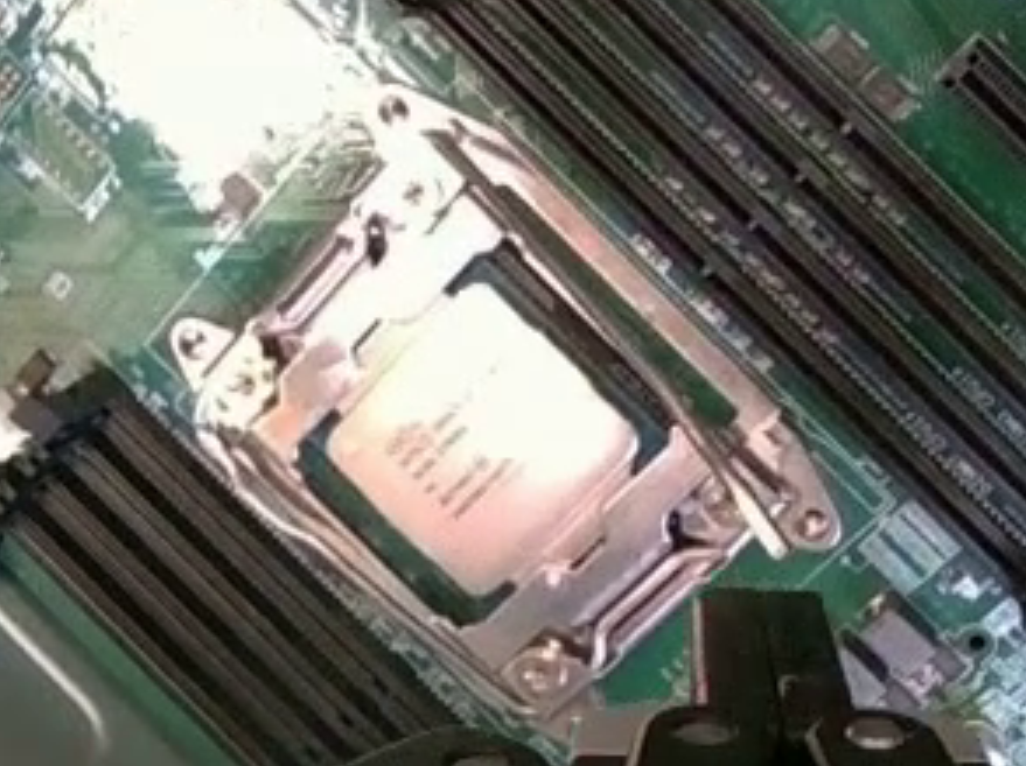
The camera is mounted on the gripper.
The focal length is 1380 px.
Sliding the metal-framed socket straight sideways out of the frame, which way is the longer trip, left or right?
left
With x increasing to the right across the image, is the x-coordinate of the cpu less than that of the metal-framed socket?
yes
